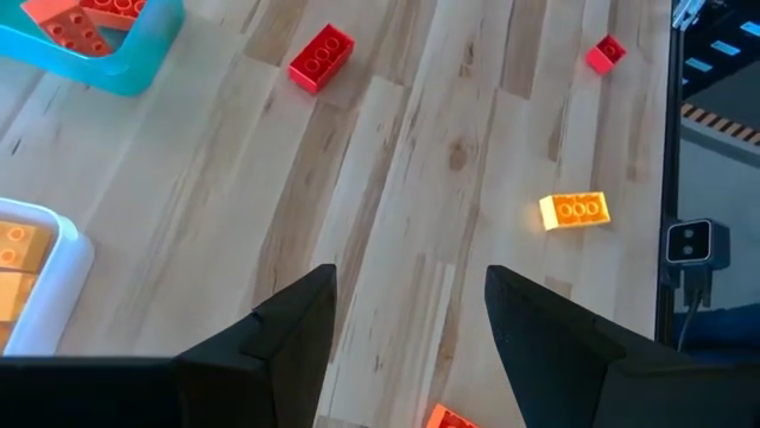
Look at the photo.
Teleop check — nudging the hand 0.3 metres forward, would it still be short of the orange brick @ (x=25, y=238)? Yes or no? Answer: No.
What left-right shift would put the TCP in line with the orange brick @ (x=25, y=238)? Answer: Left by 0.271 metres.
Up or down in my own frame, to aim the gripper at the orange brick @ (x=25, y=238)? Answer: Down.
